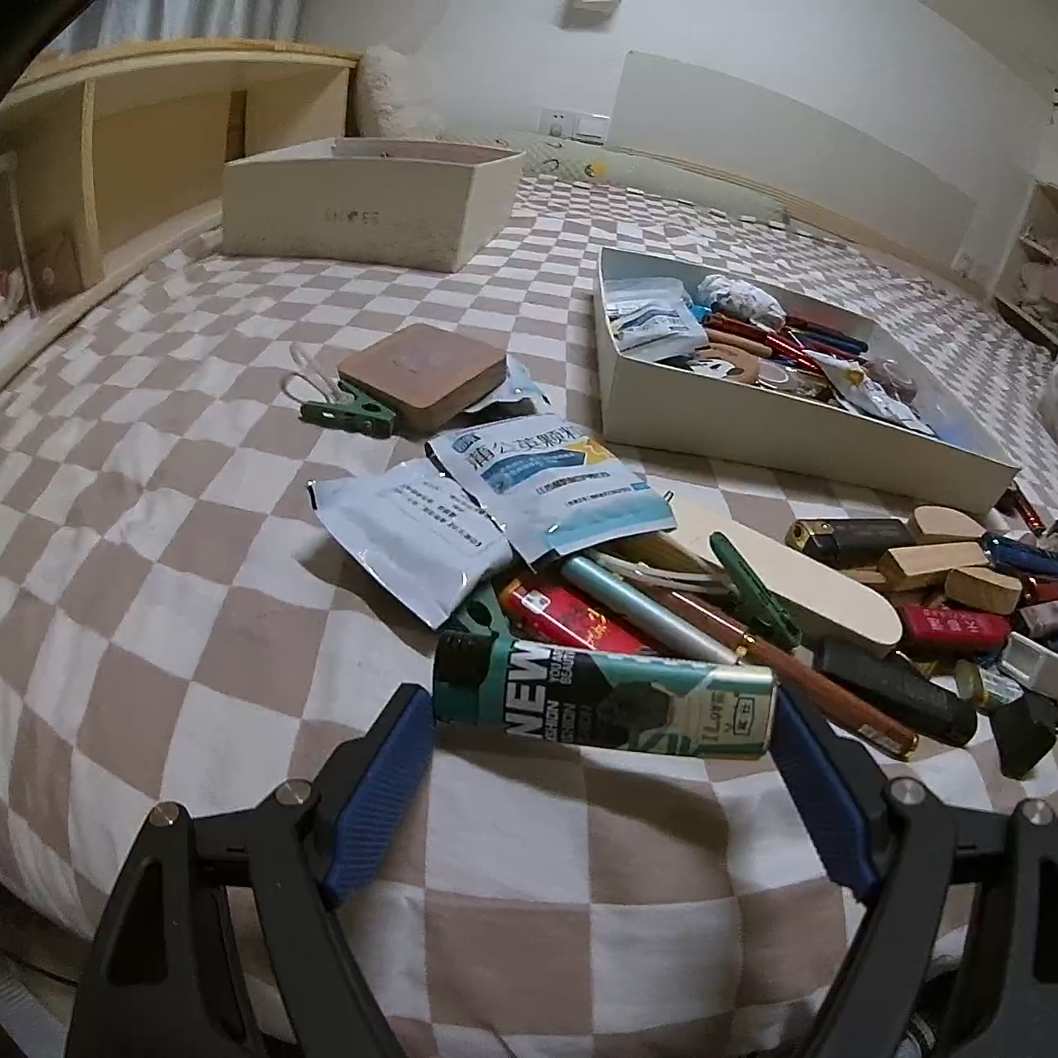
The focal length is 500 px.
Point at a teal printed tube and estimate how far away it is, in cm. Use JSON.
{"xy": [525, 688], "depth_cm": 11.0}
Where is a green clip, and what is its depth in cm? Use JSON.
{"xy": [760, 608], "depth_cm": 17.1}
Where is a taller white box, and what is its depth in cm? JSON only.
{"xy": [407, 203], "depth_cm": 36.3}
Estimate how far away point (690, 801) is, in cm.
12.6
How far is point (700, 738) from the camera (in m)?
0.104
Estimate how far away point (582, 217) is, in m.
0.661
